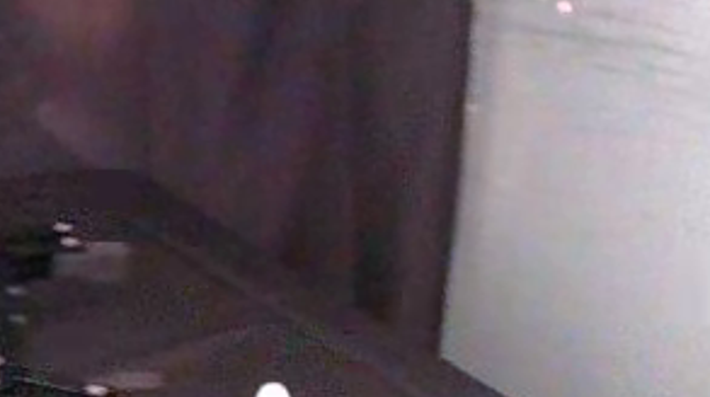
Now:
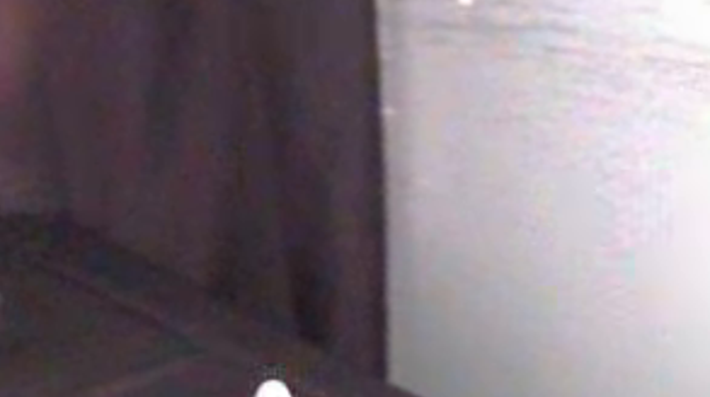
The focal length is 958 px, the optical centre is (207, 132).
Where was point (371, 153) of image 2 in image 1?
[451, 148]
